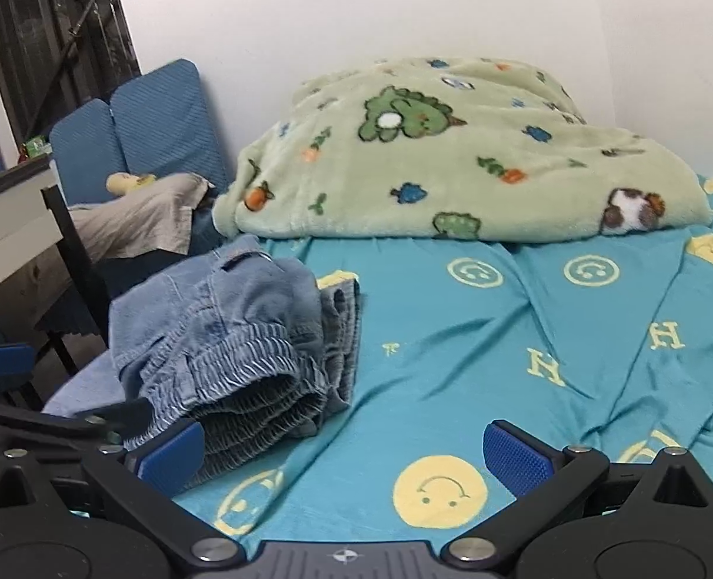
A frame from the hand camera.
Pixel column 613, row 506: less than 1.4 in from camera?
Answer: nope
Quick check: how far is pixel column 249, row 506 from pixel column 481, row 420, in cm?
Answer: 19.2 cm
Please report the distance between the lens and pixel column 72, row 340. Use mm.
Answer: 1525 mm
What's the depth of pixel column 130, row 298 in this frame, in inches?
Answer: 15.6 in
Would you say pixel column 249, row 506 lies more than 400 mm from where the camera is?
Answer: nope
